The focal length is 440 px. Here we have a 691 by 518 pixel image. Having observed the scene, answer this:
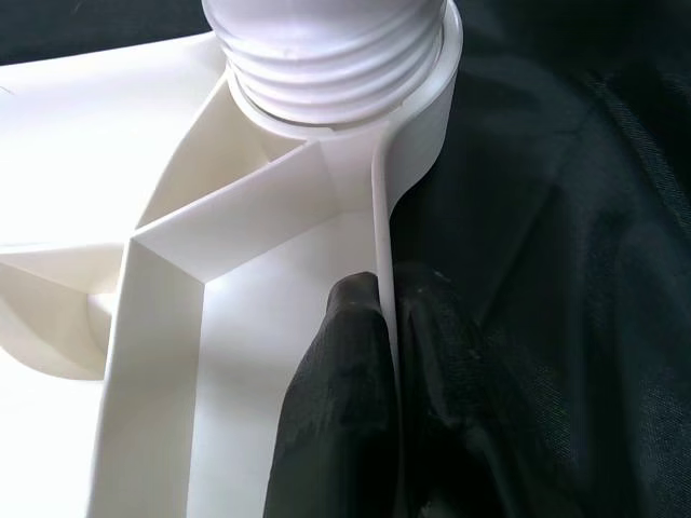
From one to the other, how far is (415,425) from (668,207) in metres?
0.110

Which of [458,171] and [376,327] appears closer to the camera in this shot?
[376,327]

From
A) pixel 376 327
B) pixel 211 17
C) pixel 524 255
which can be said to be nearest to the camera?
pixel 376 327

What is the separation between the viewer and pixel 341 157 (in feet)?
0.381

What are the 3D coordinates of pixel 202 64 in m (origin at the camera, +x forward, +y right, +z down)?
(0.164, -0.055, -0.073)

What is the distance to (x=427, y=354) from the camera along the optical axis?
64 mm

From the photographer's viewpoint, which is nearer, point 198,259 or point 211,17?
point 211,17

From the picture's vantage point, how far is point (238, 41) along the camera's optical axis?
9.6 cm

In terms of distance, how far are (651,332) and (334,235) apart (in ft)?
0.299

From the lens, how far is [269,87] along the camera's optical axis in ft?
0.342

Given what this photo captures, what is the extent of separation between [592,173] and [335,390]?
11.4cm

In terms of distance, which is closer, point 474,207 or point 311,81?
point 311,81

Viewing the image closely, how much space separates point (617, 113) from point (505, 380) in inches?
4.72

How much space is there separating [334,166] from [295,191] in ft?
0.045

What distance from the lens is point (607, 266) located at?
0.402 feet

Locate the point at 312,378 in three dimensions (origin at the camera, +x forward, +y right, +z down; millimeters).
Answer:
(66, -5, 18)

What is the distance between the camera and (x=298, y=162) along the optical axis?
11.6 cm

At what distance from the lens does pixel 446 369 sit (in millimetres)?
61

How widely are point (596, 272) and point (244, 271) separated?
0.350 feet

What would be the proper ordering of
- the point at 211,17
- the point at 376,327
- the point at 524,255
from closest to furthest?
the point at 376,327 < the point at 211,17 < the point at 524,255

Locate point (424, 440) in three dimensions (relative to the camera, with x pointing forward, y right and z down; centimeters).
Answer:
(6.1, 1.0, 2.5)

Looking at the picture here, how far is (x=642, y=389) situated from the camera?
10.8 centimetres

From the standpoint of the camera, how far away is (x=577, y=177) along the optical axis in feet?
0.438
